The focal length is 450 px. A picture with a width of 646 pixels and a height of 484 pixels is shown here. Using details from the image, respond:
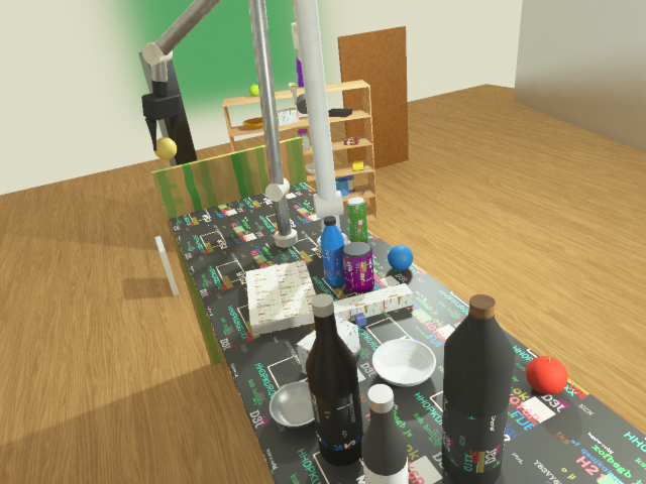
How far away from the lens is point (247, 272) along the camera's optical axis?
1.214m

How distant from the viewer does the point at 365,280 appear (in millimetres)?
1108

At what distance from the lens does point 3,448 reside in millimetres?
1743

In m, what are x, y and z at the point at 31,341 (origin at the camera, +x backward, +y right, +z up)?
(-2.322, -1.498, -0.512)

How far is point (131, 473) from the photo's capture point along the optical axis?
1585mm

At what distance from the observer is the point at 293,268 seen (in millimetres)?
1206

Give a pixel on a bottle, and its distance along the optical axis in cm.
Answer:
(384, 441), 56.2 cm

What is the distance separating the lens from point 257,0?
1.054 m

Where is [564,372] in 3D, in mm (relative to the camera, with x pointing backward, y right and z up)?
(-773, 414, -224)

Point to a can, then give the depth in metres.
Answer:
(358, 266), 1.085 metres

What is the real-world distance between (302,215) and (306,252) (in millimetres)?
262

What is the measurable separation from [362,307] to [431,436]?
33.6 centimetres

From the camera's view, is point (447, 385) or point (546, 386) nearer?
point (447, 385)

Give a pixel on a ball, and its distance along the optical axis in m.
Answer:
(165, 148), 1.331 m

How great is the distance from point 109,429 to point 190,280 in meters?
0.656

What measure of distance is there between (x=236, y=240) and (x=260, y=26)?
2.114 ft

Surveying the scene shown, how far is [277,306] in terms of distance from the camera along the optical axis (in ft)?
3.503

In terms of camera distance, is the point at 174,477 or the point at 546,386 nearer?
the point at 546,386

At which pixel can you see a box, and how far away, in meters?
[374, 303], 1.027 meters

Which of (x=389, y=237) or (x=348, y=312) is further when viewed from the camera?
(x=389, y=237)

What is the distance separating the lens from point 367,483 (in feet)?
2.000
